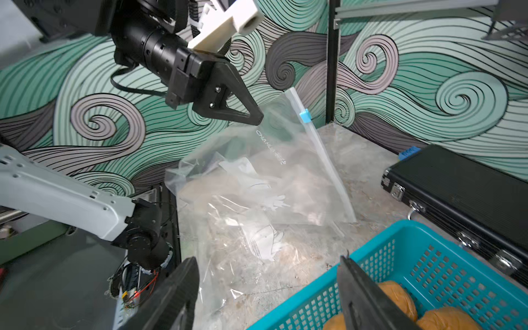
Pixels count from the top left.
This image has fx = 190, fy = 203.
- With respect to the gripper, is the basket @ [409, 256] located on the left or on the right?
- right
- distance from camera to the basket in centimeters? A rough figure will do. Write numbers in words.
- thirty-four centimetres
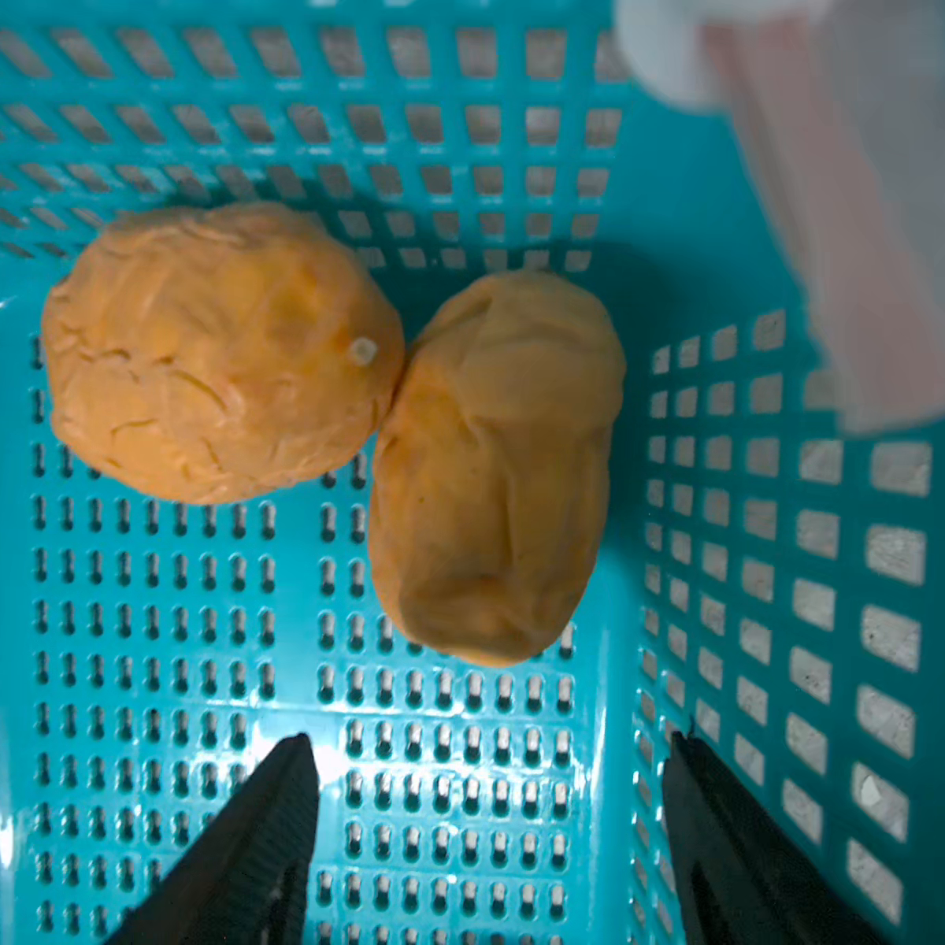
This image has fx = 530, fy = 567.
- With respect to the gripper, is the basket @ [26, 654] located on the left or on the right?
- left
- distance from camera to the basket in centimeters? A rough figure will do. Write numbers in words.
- seventeen centimetres
